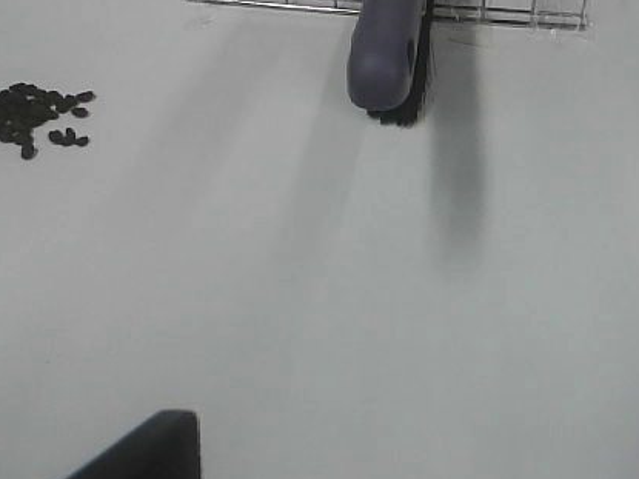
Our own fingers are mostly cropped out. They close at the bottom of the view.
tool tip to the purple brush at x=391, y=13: 268 millimeters
